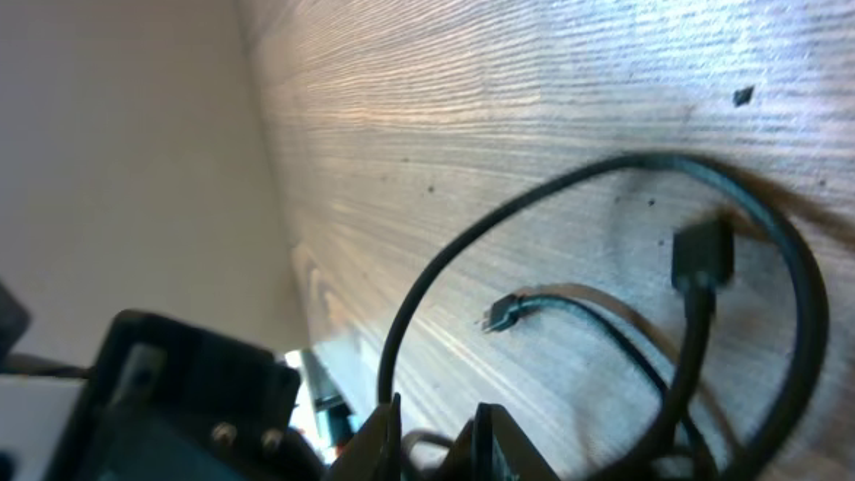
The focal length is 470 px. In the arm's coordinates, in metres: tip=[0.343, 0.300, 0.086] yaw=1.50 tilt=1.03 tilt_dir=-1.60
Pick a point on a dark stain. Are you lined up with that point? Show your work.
Dark stain: pixel (743, 94)
Where the gripper would land if it went straight down: (698, 307)
Gap right in the image: about -0.009 m, ignoring height (the point only appears right of the landing spot because of the viewpoint)
Gap up in the image: about 0.057 m
Image right, in the arm's axes = (cos(yaw), sin(yaw)) = (cos(1.50), sin(1.50)) = (0.071, 0.997)
Image up, in the arm's axes = (-sin(yaw), cos(yaw)) = (-0.997, 0.071)
Move = gap right * image right + gap up * image up = -0.009 * (0.071, 0.997) + 0.057 * (-0.997, 0.071) = (-0.057, -0.005) m
Goal = tip + move = (0.343, 0.300) + (-0.057, -0.005) = (0.286, 0.295) m
Distance to move = sqrt((-0.057)^2 + (-0.005)^2) = 0.057 m
Lined up (within 0.02 m)? 0.057 >= 0.02, so no
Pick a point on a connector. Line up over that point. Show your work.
Connector: pixel (500, 318)
Where the gripper would land if it went straight down: (698, 307)
Gap right in the image: about -0.103 m
Gap up in the image: about -0.068 m
Image right, in the arm's axes = (cos(yaw), sin(yaw)) = (cos(1.50), sin(1.50)) = (0.071, 0.997)
Image up, in the arm's axes = (-sin(yaw), cos(yaw)) = (-0.997, 0.071)
Move = gap right * image right + gap up * image up = -0.103 * (0.071, 0.997) + (-0.068) * (-0.997, 0.071) = (0.060, -0.108) m
Goal = tip + move = (0.343, 0.300) + (0.060, -0.108) = (0.403, 0.192) m
Distance to move = sqrt(0.060^2 + (-0.108)^2) = 0.124 m
Lined up already (within 0.02 m)? 0.124 >= 0.02, so no
